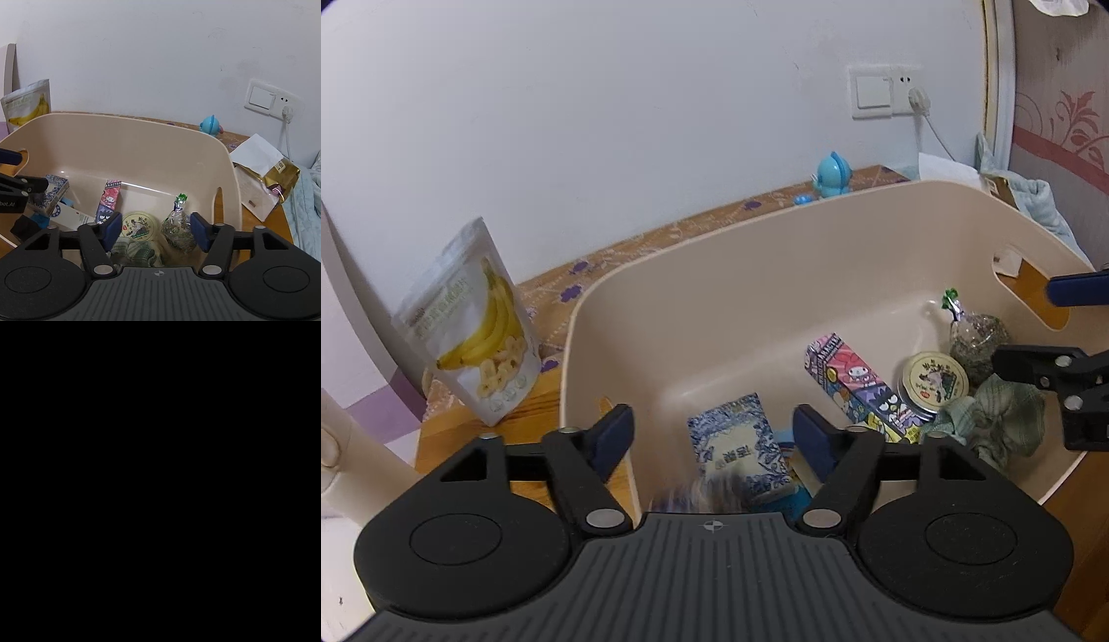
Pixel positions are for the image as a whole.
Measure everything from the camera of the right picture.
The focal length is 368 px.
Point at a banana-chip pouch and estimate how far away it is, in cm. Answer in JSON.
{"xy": [474, 337], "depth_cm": 25.8}
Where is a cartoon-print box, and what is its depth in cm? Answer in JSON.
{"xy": [854, 380], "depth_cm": 23.0}
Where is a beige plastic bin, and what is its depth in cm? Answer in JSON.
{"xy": [716, 256], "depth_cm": 22.1}
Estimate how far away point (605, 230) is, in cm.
47.4
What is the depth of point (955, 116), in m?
0.52
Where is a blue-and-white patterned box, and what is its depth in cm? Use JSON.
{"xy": [740, 445], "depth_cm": 19.4}
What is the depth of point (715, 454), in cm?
19.4
